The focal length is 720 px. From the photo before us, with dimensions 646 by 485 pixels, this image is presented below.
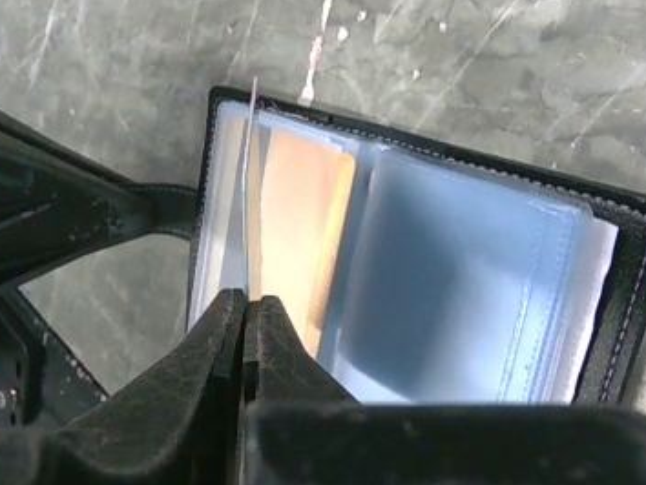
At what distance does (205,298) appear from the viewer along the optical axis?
261mm

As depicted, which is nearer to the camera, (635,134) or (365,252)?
(635,134)

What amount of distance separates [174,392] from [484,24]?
0.13 meters

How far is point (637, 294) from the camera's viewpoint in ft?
0.52

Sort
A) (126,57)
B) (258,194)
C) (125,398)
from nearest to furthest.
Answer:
(125,398) < (258,194) < (126,57)

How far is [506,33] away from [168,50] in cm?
14.7

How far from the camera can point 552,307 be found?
0.17 m

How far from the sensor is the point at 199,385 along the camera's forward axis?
9.4cm

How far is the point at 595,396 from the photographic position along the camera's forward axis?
0.544 feet

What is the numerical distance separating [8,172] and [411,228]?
0.13 metres

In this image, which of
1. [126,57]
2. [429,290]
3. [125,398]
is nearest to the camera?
[125,398]

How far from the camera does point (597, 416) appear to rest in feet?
0.12

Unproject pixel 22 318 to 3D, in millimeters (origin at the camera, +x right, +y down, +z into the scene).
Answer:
(-169, 43, 395)

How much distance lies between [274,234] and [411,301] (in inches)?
2.20

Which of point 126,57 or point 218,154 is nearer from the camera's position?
point 218,154

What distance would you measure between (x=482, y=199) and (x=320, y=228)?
0.06m

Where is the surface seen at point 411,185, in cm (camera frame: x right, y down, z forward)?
(2.3, -1.5, 19.3)

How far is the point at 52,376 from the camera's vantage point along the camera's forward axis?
1.243 ft

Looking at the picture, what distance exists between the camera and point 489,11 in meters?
0.18

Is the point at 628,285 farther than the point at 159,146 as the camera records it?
No

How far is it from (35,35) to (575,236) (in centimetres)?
30.0

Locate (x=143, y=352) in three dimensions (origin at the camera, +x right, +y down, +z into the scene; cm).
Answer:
(-8.0, 4.9, 31.4)

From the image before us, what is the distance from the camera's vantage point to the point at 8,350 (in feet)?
1.29
